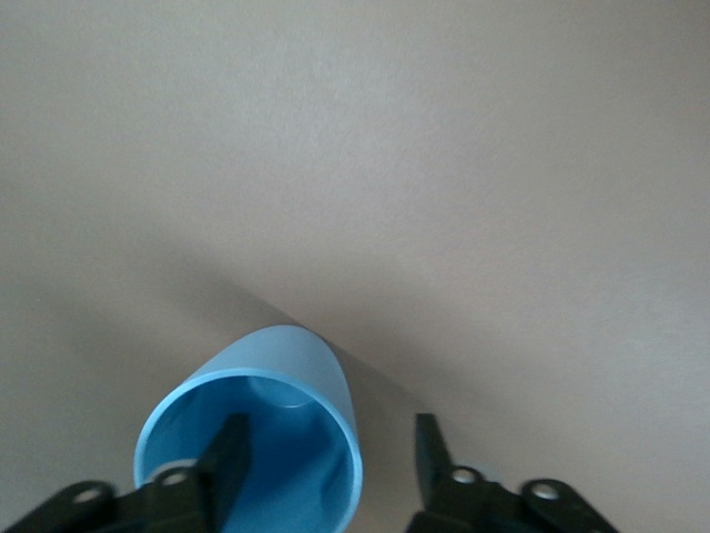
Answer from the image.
### what is distance of the spot at (386, 360) to the camera
Measure in centimeters.
22.9 centimeters.

### what is distance of the blue cup at (279, 412) to the camera
Measure in centimeters.
22.8 centimeters.

### Tell me the distance between the blue cup at (279, 412) and the spot at (19, 136). Measure in centimeters.
18.3 centimeters.

### Measure the straight-line distance from the spot at (690, 421) to the spot at (648, 89). Measure in centimeters.
18.6 centimeters.

### I want the one farther from the camera, the spot at (690, 421) or the spot at (151, 277).
The spot at (690, 421).

### Along the viewing direction, how far away is the spot at (648, 89), in centimeters?
21.3 centimeters.

### What's the camera depth reading for the spot at (662, 289), in centimeters?
23.3 centimeters.

### Is the spot at (19, 136) further back in the scene than the spot at (511, 488)?
No.

